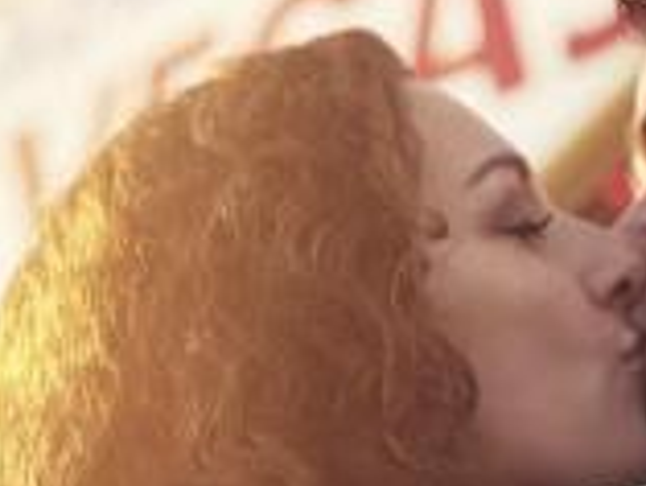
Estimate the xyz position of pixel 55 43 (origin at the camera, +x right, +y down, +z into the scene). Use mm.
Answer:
(-517, -386, 6617)

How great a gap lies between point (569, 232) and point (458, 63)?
72.2 inches

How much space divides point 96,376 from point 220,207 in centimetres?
19

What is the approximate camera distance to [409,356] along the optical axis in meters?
3.05

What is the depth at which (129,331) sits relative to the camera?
3093mm

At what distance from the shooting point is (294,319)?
304cm

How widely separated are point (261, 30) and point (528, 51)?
3.44 ft

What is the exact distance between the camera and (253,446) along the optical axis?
296 centimetres

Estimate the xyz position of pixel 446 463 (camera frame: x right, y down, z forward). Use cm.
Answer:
(11, 20, 304)

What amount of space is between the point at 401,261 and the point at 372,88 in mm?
227

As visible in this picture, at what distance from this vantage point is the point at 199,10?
6190 millimetres

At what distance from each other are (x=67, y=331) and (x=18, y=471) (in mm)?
144

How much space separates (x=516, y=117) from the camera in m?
4.82

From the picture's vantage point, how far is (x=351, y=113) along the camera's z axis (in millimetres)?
3227

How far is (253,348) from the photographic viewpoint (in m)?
3.04

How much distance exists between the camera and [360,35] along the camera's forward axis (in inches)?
132

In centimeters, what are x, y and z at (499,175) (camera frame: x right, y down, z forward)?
(17, -7, 328)

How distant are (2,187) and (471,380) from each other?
11.7 feet
